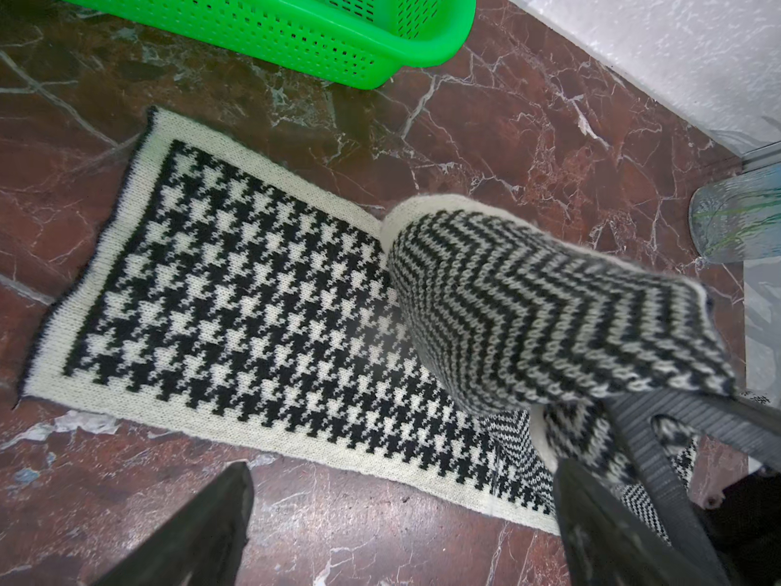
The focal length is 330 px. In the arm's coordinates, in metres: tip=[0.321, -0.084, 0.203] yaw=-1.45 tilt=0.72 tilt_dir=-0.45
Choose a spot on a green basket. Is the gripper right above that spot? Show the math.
Green basket: at (347, 41)
Where the gripper would land: (301, 385)
Error right in the picture ≈ 0.006 m
Error up in the picture ≈ 0.210 m
Picture right, in the arm's axes = (cos(yaw), sin(yaw)) = (cos(-1.45), sin(-1.45)) = (0.121, -0.993)
Picture up, in the arm's axes = (-sin(yaw), cos(yaw)) = (0.993, 0.121)
Move = error right * picture right + error up * picture up = 0.006 * (0.121, -0.993) + 0.210 * (0.993, 0.121) = (0.209, 0.019) m
New position = tip + move = (0.321, -0.084) + (0.209, 0.019) = (0.530, -0.065) m
Length of the move = sqrt(0.209^2 + 0.019^2) = 0.210 m
Lined up (within 0.02 m)? 0.210 >= 0.02, so no
